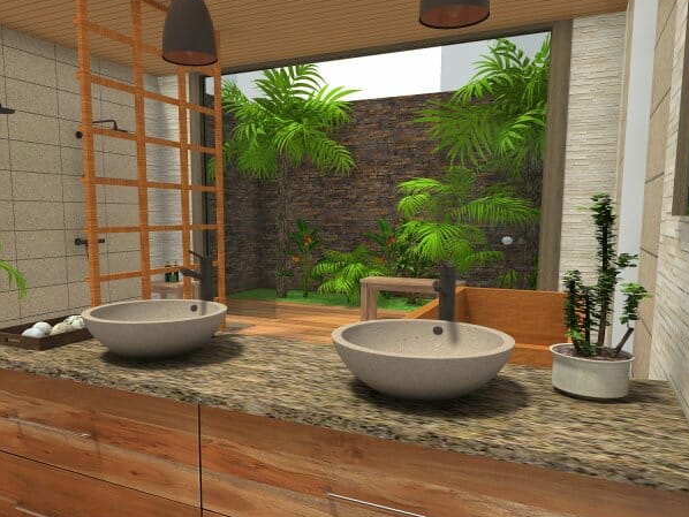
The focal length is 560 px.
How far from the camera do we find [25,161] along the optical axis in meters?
4.29

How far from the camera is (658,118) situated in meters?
2.08

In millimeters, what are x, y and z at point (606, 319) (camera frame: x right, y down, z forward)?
(568, 135, 1241)

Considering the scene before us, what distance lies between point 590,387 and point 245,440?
770 mm

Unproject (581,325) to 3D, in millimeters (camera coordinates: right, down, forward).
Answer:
(521, 149, 1255)

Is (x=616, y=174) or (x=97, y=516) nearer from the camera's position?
(x=97, y=516)

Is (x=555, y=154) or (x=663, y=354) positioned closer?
(x=663, y=354)

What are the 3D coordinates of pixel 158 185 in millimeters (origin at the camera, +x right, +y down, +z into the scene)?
(-1315, -510, 3870)

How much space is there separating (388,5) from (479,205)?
2.74m

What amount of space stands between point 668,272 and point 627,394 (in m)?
0.50

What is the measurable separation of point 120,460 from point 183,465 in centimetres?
21

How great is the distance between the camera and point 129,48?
4.76m

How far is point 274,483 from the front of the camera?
48.4 inches

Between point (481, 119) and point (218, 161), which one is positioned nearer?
point (218, 161)

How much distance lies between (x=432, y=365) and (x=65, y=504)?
3.88 feet

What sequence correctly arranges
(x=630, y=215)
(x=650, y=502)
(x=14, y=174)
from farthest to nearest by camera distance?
(x=14, y=174)
(x=630, y=215)
(x=650, y=502)

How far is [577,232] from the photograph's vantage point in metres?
4.23

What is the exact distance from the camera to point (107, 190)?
5.02 m

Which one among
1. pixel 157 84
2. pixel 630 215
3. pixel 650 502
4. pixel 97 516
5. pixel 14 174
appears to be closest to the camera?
pixel 650 502

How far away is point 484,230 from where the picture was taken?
21.1 feet

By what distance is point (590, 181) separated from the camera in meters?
4.19

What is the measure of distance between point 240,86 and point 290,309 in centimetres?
288

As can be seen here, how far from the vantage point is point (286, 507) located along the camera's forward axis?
1.22 meters
